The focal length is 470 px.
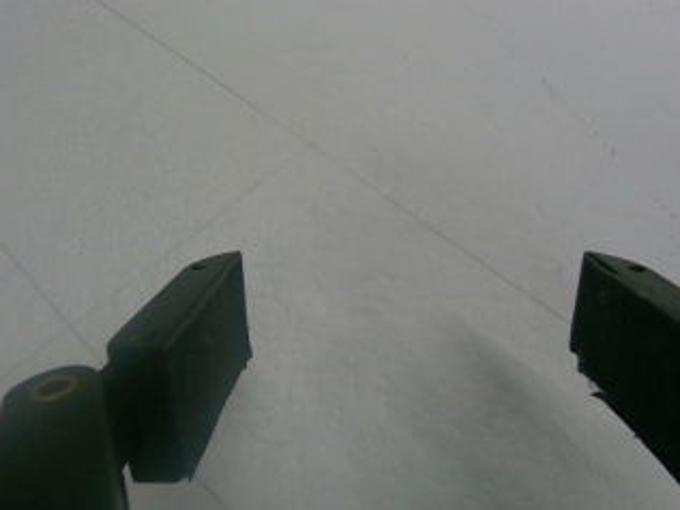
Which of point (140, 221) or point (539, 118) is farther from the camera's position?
point (539, 118)

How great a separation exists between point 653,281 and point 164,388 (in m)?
0.081

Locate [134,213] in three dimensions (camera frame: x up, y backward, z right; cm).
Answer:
(1.4, -15.7, -6.7)

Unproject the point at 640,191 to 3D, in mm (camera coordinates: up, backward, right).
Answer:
(23, -159, 107)

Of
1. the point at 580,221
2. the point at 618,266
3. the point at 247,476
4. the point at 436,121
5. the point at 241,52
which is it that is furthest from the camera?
the point at 241,52

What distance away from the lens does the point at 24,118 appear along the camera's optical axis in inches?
7.11

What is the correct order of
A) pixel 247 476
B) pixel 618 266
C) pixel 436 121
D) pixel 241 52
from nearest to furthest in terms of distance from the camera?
pixel 618 266
pixel 247 476
pixel 436 121
pixel 241 52

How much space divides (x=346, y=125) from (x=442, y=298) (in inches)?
3.09

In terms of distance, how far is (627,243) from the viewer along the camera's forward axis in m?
0.148

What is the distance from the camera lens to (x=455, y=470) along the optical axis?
0.115m

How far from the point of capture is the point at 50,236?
0.502 feet

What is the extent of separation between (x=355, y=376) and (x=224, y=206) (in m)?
0.072

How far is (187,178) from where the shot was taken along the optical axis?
0.164m

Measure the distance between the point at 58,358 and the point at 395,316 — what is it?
0.309 ft

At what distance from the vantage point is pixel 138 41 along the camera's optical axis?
20.4 centimetres

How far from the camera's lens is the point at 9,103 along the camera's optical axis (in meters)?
0.185

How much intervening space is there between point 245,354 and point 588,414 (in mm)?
91

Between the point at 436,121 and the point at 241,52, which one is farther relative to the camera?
the point at 241,52

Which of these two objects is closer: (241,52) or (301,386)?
(301,386)

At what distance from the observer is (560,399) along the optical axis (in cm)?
12.3

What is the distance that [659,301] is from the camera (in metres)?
0.071

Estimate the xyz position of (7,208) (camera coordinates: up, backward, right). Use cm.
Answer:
(1.5, -15.9, -10.9)

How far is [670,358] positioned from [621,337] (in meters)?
0.011
